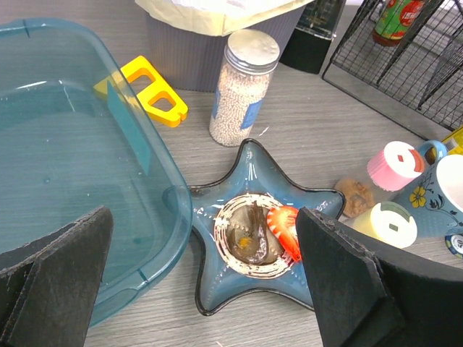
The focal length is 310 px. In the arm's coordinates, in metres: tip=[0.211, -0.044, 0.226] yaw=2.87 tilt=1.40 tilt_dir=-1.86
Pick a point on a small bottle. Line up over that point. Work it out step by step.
Small bottle: pixel (252, 50)
Going straight down, the gripper lands at: (181, 292)
Offset right in the picture ≈ 0.052 m
Offset up in the picture ≈ 0.215 m
Picture right, in the arm's axes = (cos(yaw), sin(yaw)) = (cos(2.87), sin(2.87)) = (-0.963, 0.268)
Picture up, in the arm's axes = (-sin(yaw), cos(yaw)) = (-0.268, -0.963)
Move = offset right · picture right + offset up · picture up = 0.052 · (-0.963, 0.268) + 0.215 · (-0.268, -0.963) = (-0.108, -0.193) m
Target = tip + move = (0.211, -0.044) + (-0.108, -0.193) = (0.103, -0.237) m
Distance to move = √((-0.108)² + (-0.193)²) = 0.221 m
Lined up to begin with (within 0.02 m)? 0.221 ≥ 0.02, so no
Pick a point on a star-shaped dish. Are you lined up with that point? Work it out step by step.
Star-shaped dish: pixel (256, 182)
Going straight down, the gripper lands at: (181, 292)
Offset right in the picture ≈ 0.086 m
Offset up in the picture ≈ 0.132 m
Picture right, in the arm's axes = (cos(yaw), sin(yaw)) = (cos(2.87), sin(2.87)) = (-0.963, 0.268)
Picture up, in the arm's axes = (-sin(yaw), cos(yaw)) = (-0.268, -0.963)
Move = offset right · picture right + offset up · picture up = 0.086 · (-0.963, 0.268) + 0.132 · (-0.268, -0.963) = (-0.118, -0.104) m
Target = tip + move = (0.211, -0.044) + (-0.118, -0.104) = (0.093, -0.148) m
Distance to move = √((-0.118)² + (-0.104)²) = 0.157 m
Lined up (within 0.02 m)? 0.157 ≥ 0.02, so no
